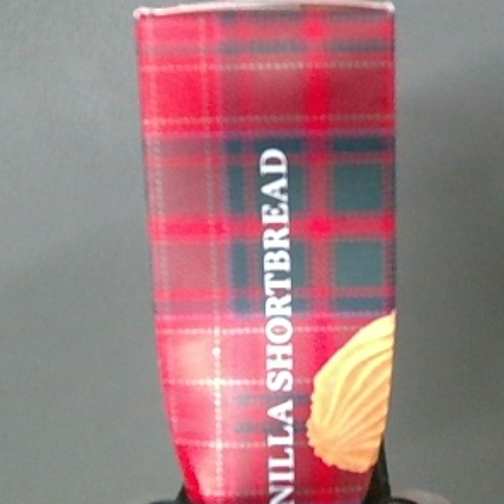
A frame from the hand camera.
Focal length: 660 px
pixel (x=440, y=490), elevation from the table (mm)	0
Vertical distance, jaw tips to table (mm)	267
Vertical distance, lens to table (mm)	412
